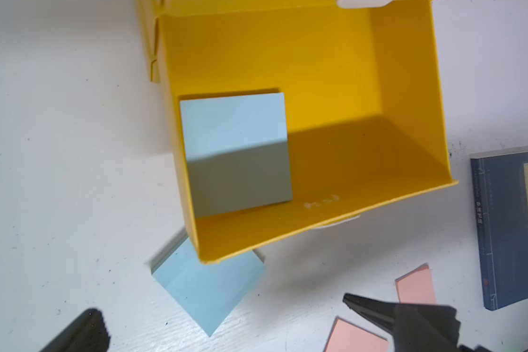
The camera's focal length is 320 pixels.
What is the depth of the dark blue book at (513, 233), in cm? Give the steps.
Physical span ≈ 19.0 cm
Opposite edges: (503, 151), (522, 299)
Span in the image = sqrt((522 - 503)^2 + (299 - 151)^2) = 149 px
Depth = focal length * physical span / span in the image = 320 * 19.0 / 149 = 40.8 cm
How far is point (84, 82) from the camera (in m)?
0.272
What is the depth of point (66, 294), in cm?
26.2
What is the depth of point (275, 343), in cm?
32.2
